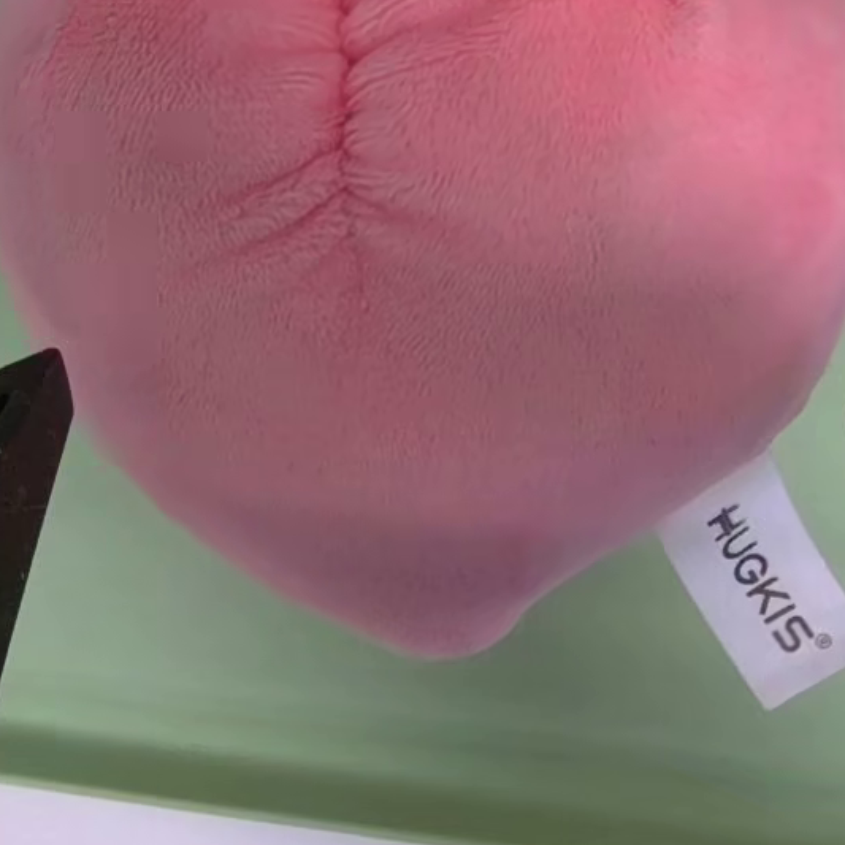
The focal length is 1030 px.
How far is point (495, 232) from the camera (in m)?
0.115
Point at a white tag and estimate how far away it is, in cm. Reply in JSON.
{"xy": [736, 541], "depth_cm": 15.6}
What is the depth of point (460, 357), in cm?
12.2
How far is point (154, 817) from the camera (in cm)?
24.2
